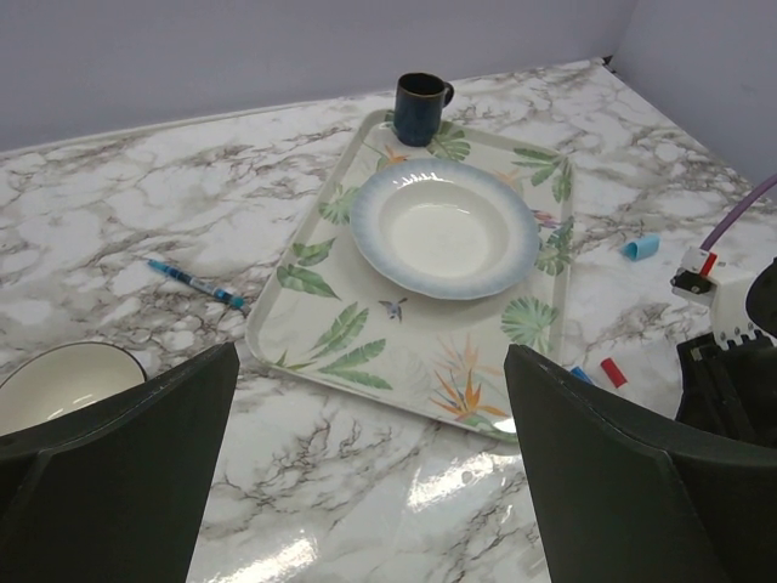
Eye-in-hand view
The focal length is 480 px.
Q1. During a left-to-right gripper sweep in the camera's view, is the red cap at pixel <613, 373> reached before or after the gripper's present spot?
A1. after

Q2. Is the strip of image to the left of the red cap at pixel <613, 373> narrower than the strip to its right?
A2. no

